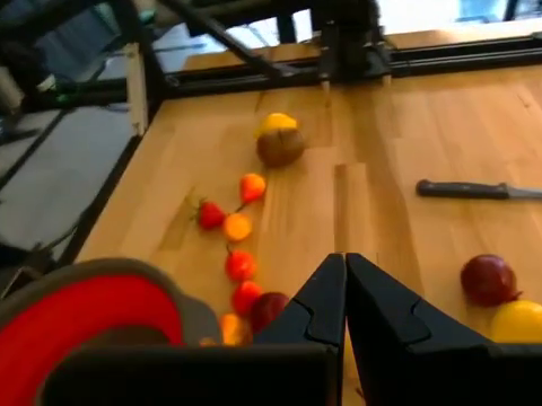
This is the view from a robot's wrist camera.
Question: To drag the fruit located at (524, 323) away from the yellow lemon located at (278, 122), should I pull it rightward in the picture?
Answer: Yes

Question: Would nudging the fruit located at (524, 323) leftward in the camera's view give it more room from the yellow lemon?
Answer: No

Question: If a radar at the camera scanned the scene, which of the yellow lemon or the fruit located at (524, 323) would give the shorter echo delay?
Answer: The fruit

